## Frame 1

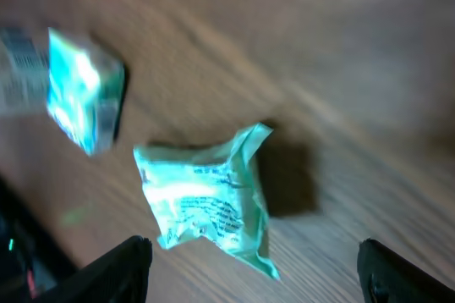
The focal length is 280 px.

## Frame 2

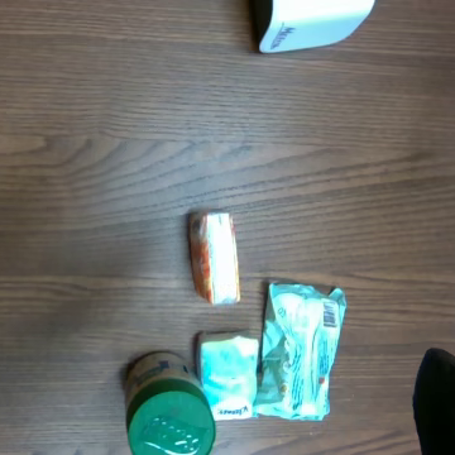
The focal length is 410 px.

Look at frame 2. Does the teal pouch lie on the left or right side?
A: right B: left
A
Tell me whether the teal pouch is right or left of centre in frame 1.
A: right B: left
B
